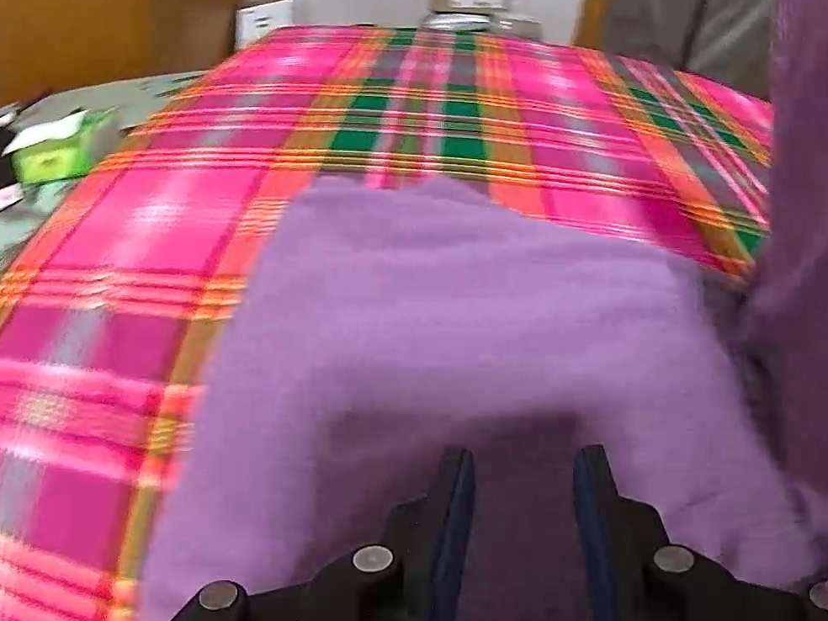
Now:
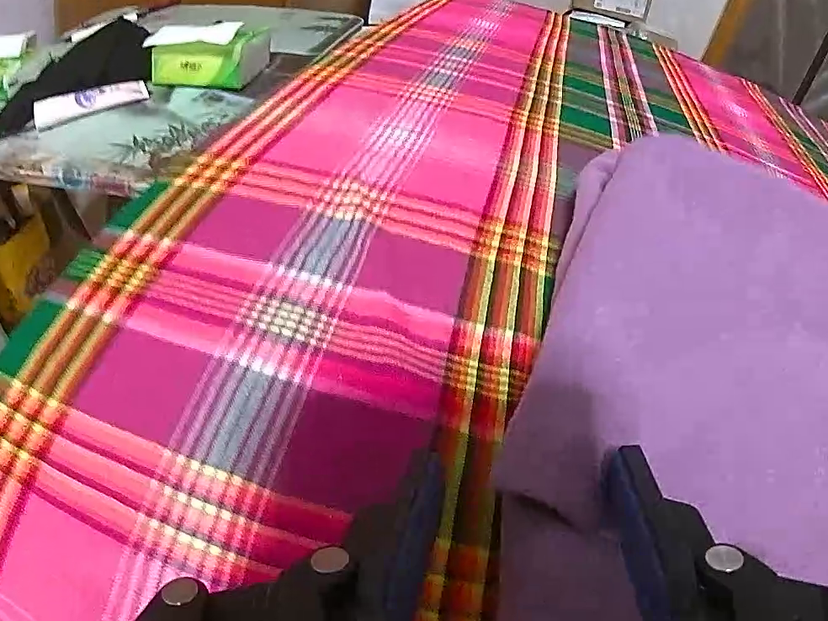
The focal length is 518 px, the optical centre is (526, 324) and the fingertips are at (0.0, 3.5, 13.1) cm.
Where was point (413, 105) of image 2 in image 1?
[181, 174]
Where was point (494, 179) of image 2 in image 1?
[225, 233]
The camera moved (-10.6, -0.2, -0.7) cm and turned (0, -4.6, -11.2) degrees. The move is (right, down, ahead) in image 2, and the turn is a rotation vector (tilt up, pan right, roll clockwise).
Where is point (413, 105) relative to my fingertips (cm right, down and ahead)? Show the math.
Match in image 1: (181, 174)
Lens distortion: too large to triangulate
Estimated depth ≈ 28.5 cm
Right of the camera ≈ -6.8 cm
Down from the camera ≈ -13.1 cm
From the fingertips = (right, down, depth) − fingertips = (-6.8, -13.1, 28.5) − (0.0, 3.5, 13.1) = (-6.8, -16.6, 15.4) cm
Between the fingers? no
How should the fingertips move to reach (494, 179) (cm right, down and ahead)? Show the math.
Match in image 1: (225, 233)
Lens distortion: too large to triangulate
Estimated depth ≈ 24.8 cm
Right of the camera ≈ -1.6 cm
Down from the camera ≈ -7.1 cm
From the fingertips = (right, down, depth) − fingertips = (-1.6, -7.1, 24.8) − (0.0, 3.5, 13.1) = (-1.6, -10.6, 11.7) cm
Between the fingers? no
